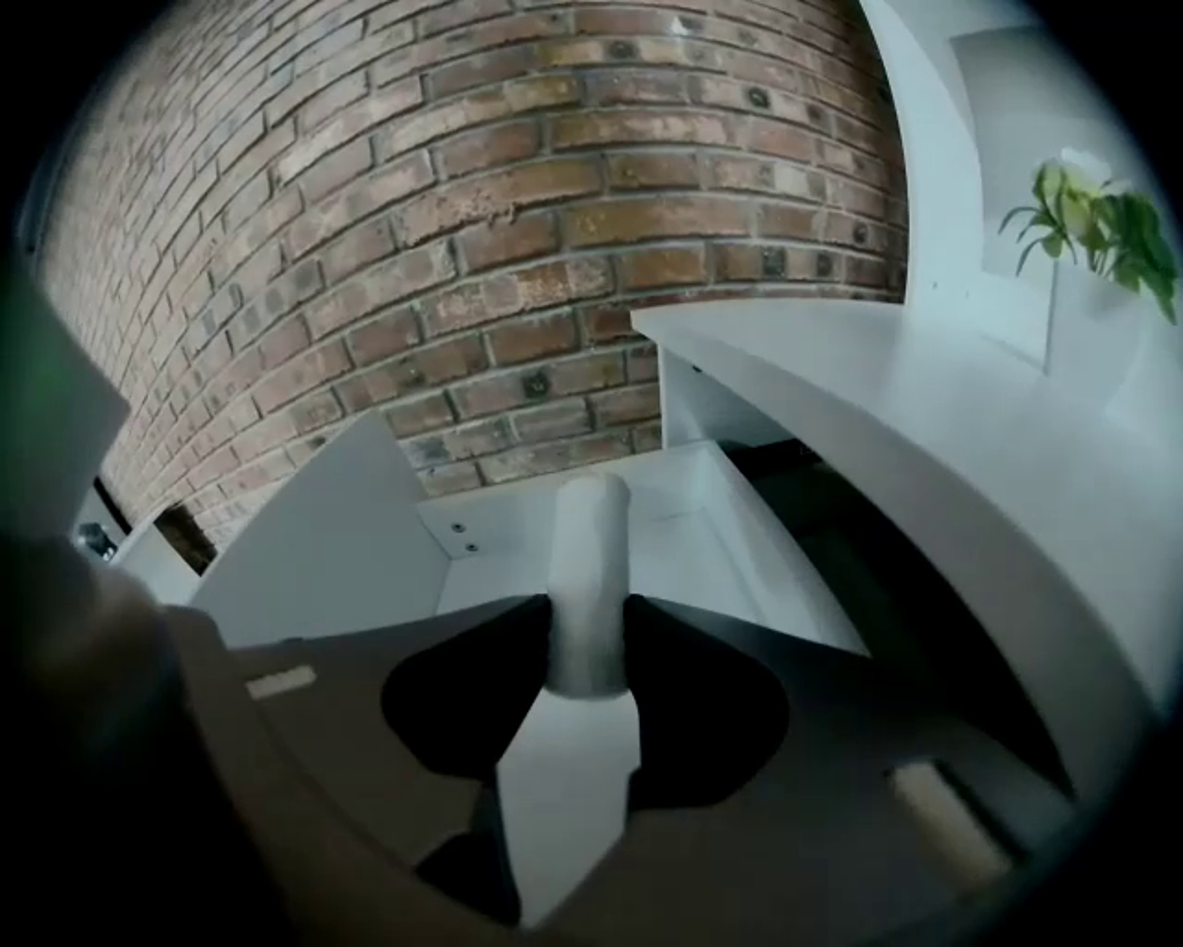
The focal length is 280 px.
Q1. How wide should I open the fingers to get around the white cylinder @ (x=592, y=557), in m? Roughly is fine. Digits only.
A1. 0.03

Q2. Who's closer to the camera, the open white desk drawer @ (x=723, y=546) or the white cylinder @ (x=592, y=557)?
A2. white cylinder

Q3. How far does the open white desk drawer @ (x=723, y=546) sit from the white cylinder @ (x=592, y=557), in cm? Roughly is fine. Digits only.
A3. 18

